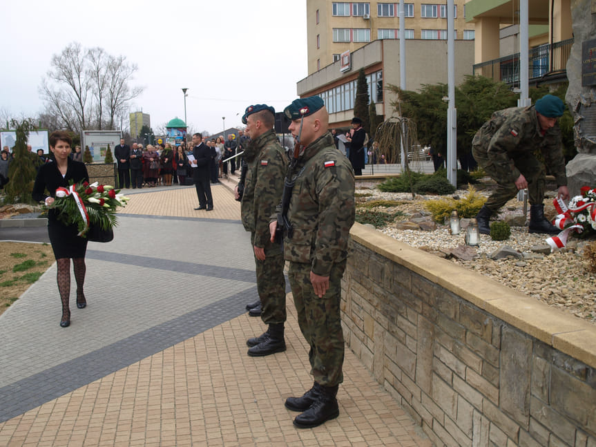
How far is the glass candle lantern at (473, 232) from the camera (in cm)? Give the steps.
Opposite edges: (472, 218), (472, 246)
Actual span ≈ 27.9 cm
Span in the image = 246 − 218 = 28 px
Focal length ≈ 570 px
Depth = focal length × actual span ÷ span in the image = 570 × 27.9 ÷ 28 = 568.0 cm
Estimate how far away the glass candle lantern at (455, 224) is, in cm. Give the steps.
Opposite edges: (454, 210), (455, 235)
Actual span ≈ 29.3 cm
Span in the image = √((455 − 454)² + (235 − 210)²) = 25 px
Depth = focal length × actual span ÷ span in the image = 570 × 29.3 ÷ 25 = 668.0 cm
